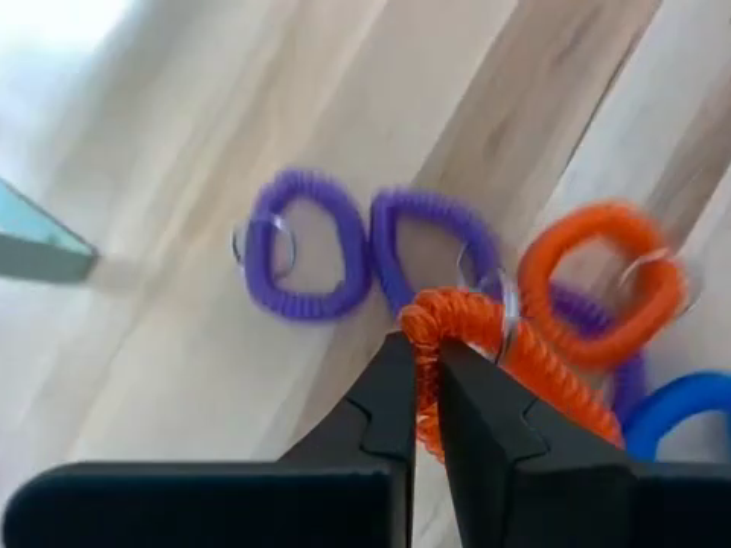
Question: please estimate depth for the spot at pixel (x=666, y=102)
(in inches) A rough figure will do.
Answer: about 6 in

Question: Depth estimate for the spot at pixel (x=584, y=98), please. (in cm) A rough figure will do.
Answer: about 17 cm

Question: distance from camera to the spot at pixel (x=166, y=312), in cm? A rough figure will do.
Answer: about 19 cm

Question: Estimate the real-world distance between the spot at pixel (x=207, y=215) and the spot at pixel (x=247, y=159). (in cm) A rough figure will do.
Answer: about 3 cm

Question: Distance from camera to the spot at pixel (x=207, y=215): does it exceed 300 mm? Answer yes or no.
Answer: no

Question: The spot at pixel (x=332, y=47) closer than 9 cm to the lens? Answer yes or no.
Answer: no

